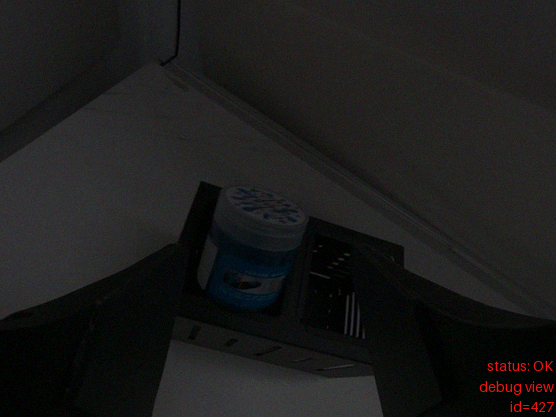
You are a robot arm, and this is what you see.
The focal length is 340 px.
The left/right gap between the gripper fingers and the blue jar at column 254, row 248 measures 0.4 inches left.
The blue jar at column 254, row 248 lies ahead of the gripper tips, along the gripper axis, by 1.5 inches.
